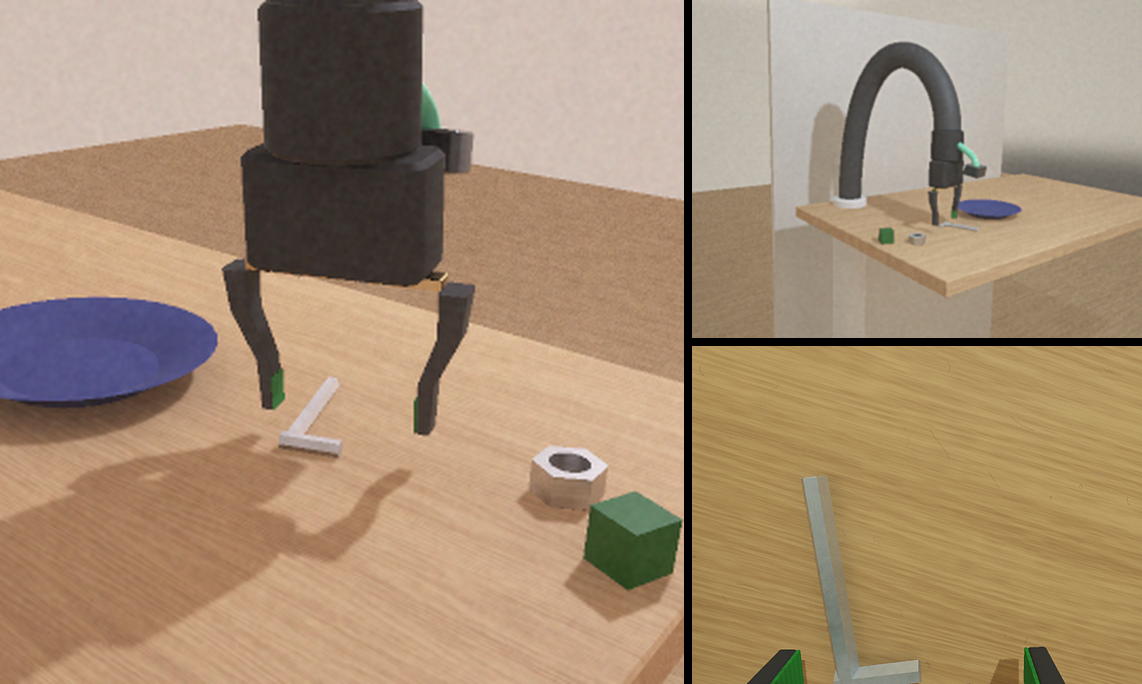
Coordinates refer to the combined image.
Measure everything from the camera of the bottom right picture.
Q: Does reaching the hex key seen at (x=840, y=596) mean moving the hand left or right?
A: left
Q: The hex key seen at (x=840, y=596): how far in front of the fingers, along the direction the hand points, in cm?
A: 1
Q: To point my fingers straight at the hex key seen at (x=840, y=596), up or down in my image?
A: up
